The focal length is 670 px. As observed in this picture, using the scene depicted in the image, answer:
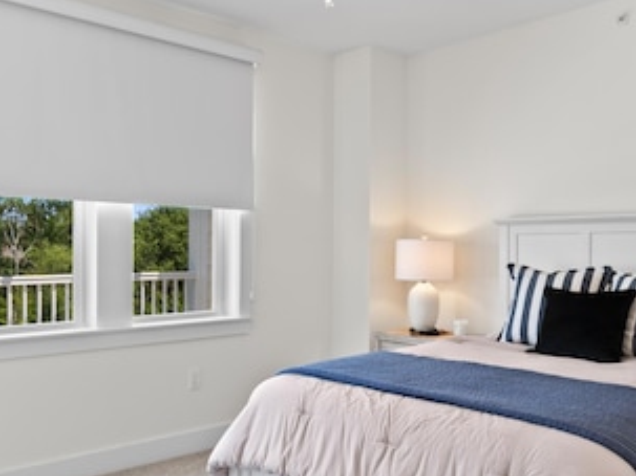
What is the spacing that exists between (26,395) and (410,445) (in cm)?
209

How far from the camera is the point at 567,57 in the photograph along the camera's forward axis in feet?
12.2

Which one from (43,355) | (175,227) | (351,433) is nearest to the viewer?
(351,433)

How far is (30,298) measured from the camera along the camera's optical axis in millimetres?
3338

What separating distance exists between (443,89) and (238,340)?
2.08 m

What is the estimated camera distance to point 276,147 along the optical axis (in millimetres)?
4176

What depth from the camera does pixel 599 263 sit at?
3.47 m

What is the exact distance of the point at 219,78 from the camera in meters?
3.87

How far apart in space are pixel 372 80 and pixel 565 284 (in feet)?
6.07

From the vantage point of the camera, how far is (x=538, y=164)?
384 cm

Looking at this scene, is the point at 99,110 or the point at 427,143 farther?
the point at 427,143

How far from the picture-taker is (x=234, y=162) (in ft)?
12.9

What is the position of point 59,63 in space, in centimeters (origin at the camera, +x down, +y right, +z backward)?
(-83, -123, -325)

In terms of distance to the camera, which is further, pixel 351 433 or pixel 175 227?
pixel 175 227

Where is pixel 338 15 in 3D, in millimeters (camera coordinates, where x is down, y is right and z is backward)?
(-1247, 122, -3782)

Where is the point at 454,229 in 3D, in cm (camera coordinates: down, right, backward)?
(-5, 88, -425)

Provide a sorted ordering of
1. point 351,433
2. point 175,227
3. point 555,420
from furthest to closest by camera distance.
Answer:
point 175,227 → point 351,433 → point 555,420

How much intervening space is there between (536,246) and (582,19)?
49.7 inches

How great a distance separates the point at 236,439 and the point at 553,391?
1146 millimetres

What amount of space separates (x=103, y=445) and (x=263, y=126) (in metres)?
2.04

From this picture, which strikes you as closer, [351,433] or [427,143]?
[351,433]

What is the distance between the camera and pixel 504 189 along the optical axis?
4.00 metres

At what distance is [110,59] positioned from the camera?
3430 mm
